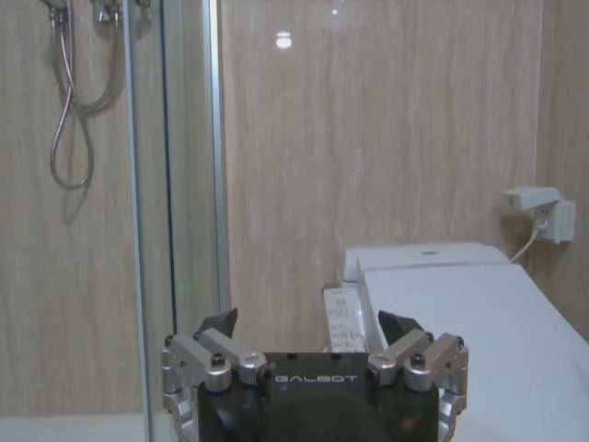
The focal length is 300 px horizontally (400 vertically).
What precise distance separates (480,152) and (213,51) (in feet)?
2.996

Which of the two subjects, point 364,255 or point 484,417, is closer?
point 484,417

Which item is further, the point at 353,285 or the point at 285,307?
the point at 285,307

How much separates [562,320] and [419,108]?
604mm

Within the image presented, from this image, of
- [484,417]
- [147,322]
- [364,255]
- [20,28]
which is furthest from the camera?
[20,28]

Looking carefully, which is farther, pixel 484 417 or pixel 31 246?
pixel 31 246

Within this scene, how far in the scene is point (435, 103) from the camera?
3.259 feet

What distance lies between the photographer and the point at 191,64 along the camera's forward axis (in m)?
0.855

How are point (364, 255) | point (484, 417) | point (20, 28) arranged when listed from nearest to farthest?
point (484, 417) < point (364, 255) < point (20, 28)

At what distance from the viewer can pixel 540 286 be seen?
1.009 metres

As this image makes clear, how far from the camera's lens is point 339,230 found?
101.7 cm

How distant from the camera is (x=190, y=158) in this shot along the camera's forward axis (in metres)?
0.832

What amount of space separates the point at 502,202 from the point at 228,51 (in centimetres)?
98.7

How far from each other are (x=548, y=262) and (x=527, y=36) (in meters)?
0.566

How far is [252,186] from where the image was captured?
100.7 cm

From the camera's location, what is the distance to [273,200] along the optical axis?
100.9cm

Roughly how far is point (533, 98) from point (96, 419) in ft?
5.386

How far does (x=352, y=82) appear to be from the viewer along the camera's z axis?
100.3cm

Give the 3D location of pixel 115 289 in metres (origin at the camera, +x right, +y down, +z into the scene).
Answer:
(-0.604, 0.154, 0.993)

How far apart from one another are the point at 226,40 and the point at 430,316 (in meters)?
0.873

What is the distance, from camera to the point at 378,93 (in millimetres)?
1002

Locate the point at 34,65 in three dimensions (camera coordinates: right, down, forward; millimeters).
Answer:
(-849, -394, 965)

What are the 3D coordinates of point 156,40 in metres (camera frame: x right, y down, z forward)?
(-0.283, -0.285, 0.601)
